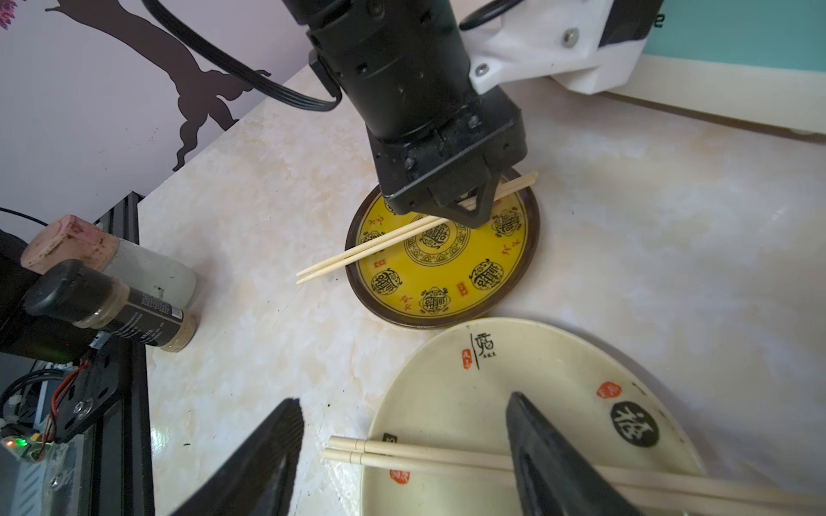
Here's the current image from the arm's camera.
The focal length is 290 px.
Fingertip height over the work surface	3.5 inches.
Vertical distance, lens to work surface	7.5 inches.
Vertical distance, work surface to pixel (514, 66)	4.6 inches.
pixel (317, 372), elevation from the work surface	0.0 inches.
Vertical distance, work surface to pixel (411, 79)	5.2 inches.
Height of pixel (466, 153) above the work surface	4.3 inches.
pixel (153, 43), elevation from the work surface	5.2 inches.
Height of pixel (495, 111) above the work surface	4.4 inches.
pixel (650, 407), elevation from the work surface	0.6 inches.
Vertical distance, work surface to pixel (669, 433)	0.6 inches.
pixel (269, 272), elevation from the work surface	0.0 inches.
